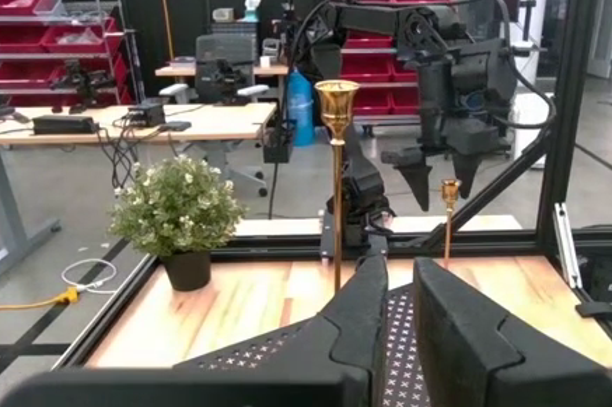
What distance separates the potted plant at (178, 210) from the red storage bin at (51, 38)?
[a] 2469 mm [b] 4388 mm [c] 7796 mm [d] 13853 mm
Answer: [b]
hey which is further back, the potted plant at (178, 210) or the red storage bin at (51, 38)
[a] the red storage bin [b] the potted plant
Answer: [a]
